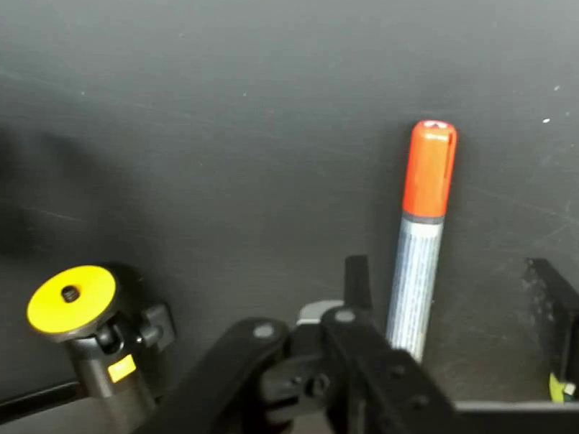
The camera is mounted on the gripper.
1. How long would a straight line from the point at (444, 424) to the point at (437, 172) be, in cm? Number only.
13.9
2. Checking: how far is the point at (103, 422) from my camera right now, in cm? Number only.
25.1
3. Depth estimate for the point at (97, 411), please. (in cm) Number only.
24.8
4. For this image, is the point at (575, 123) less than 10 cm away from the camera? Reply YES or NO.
NO.
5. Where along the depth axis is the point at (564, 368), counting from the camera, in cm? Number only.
12.8
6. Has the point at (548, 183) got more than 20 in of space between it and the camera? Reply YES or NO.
NO.
